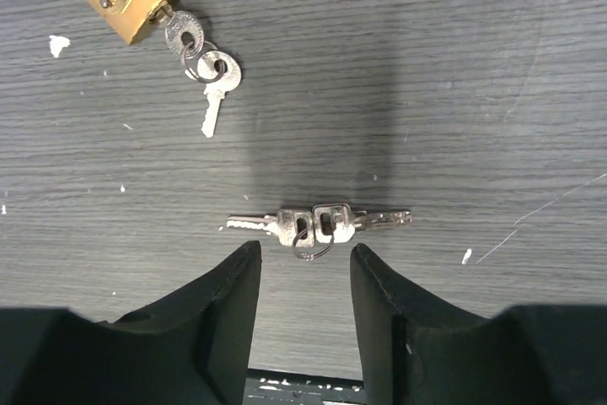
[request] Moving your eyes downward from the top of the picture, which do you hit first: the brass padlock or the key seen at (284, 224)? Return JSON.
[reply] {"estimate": "the brass padlock"}
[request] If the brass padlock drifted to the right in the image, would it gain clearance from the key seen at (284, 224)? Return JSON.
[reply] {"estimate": "no"}
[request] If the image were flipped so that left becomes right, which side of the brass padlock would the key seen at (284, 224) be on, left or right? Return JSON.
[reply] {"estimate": "left"}
